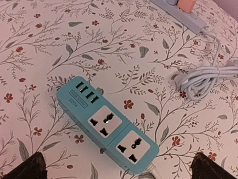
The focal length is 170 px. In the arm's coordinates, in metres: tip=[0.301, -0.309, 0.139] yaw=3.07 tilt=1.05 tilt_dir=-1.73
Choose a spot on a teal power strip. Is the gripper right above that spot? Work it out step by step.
Teal power strip: at (107, 124)
Going straight down, the gripper lands at: (102, 174)
Gap right in the picture ~ 0.002 m
Gap up in the picture ~ 0.062 m
Picture right, in the arm's axes = (cos(yaw), sin(yaw)) = (cos(3.07), sin(3.07)) = (-0.997, 0.072)
Picture up, in the arm's axes = (-sin(yaw), cos(yaw)) = (-0.072, -0.997)
Move = gap right * picture right + gap up * picture up = 0.002 * (-0.997, 0.072) + 0.062 * (-0.072, -0.997) = (-0.006, -0.062) m
Goal = tip + move = (0.301, -0.309) + (-0.006, -0.062) = (0.295, -0.371) m
Distance to move = sqrt((-0.006)**2 + (-0.062)**2) = 0.062 m
Lined up (within 0.02 m)? 0.062 >= 0.02, so no
